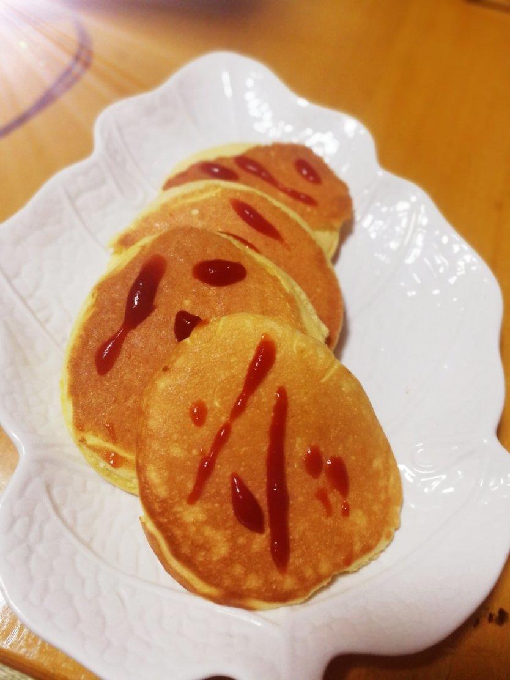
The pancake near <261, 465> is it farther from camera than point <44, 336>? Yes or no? no
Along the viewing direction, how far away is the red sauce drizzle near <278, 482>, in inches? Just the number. 10.4
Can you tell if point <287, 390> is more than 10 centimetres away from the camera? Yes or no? yes
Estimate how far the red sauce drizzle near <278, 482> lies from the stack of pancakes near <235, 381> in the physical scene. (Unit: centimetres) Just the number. 3.7
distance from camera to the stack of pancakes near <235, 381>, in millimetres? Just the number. 264
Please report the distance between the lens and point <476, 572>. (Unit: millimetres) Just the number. 264
